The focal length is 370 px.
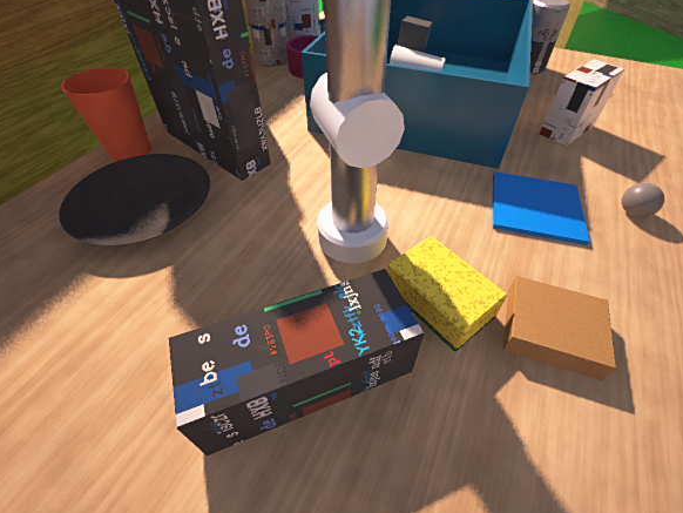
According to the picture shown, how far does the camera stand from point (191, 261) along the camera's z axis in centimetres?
42.0

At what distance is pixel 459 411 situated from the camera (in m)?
0.311

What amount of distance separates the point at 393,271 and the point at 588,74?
44.3cm

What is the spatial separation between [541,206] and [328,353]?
0.356 m

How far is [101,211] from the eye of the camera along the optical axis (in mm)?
466

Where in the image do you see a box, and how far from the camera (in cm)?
(290, 359), 26.7 cm

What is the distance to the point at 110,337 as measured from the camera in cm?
35.9

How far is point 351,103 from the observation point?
0.924ft

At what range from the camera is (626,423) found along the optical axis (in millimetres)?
302

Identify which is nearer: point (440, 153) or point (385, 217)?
point (385, 217)

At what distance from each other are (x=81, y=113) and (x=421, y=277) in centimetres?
47.4

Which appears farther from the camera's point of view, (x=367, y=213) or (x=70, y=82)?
(x=70, y=82)

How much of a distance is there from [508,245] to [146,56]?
52.1 centimetres

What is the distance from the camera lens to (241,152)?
484 millimetres

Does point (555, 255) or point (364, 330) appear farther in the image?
point (555, 255)

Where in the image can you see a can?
(546, 29)

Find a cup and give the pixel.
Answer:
(109,110)

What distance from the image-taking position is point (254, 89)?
450mm

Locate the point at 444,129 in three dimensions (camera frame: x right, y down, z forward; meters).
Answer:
(0.145, -0.178, 0.514)

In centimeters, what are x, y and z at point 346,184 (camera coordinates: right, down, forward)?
(0.6, -6.8, 35.0)

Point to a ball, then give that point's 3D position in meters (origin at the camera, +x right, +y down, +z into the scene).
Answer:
(643, 200), at (0.363, -0.067, 0.433)
